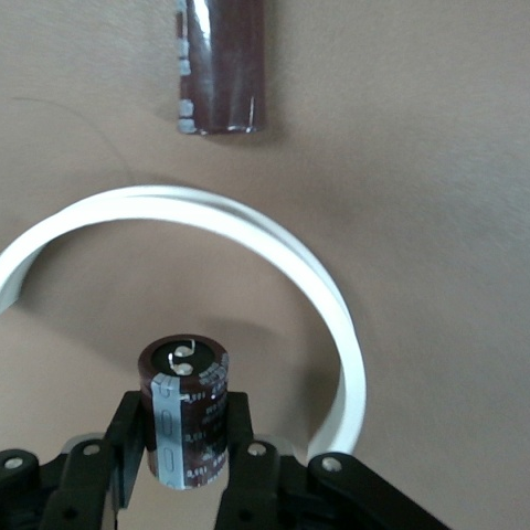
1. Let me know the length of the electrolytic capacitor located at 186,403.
About 5.1cm
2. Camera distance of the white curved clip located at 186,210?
About 14.2cm
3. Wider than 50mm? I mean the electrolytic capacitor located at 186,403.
No
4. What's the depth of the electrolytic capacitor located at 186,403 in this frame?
About 13.0cm
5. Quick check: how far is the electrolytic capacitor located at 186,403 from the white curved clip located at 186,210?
About 6.1cm
